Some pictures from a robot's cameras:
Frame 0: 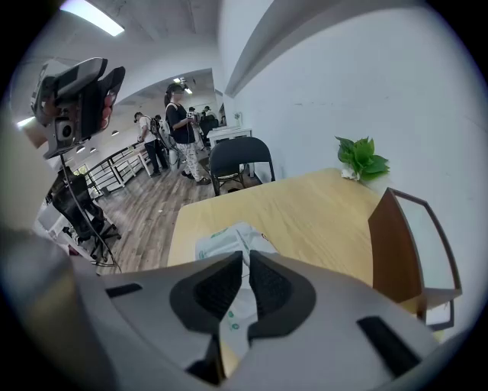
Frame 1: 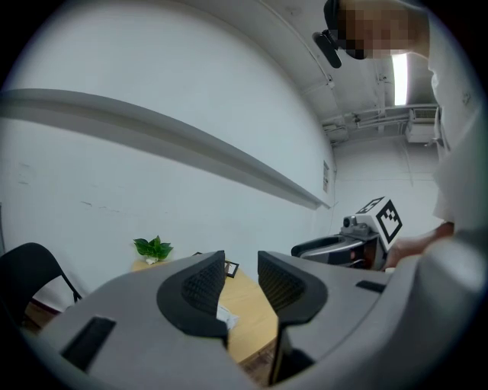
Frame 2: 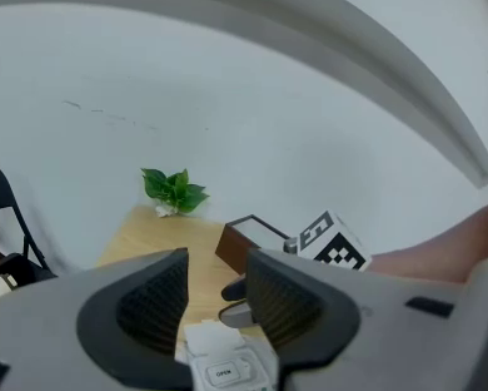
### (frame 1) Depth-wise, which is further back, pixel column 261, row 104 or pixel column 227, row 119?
pixel column 261, row 104

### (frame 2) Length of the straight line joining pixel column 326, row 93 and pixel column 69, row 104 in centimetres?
87.4 cm

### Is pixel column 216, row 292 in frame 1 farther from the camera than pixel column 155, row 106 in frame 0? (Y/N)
N

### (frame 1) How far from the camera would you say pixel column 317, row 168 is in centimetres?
165.3 cm

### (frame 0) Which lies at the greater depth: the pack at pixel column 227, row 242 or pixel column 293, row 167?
pixel column 293, row 167

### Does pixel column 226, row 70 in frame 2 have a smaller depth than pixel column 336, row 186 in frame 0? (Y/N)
N

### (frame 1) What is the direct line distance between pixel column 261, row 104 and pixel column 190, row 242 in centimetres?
119.4 cm

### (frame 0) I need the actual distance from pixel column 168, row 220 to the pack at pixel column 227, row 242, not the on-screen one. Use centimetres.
152.3 cm

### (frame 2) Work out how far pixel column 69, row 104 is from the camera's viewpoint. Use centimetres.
41.9 cm

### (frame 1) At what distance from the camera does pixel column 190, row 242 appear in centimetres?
66.8 cm

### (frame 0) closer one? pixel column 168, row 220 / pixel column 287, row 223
pixel column 287, row 223

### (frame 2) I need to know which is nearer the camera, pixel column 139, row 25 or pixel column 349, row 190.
pixel column 139, row 25

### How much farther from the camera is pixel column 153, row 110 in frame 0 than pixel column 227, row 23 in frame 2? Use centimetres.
257.1 cm

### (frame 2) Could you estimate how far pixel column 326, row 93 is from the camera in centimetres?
55.5 cm

